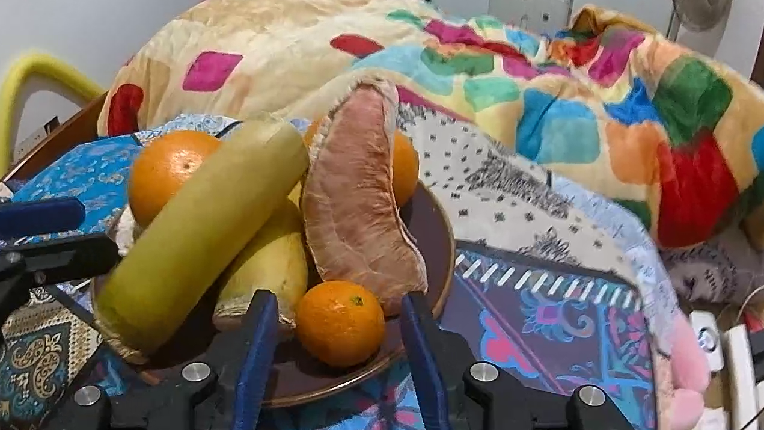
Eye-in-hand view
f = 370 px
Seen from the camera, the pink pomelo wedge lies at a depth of 150 mm.
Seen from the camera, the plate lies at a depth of 178 mm.
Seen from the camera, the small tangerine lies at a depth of 127 mm.
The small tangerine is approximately 33 mm in width.
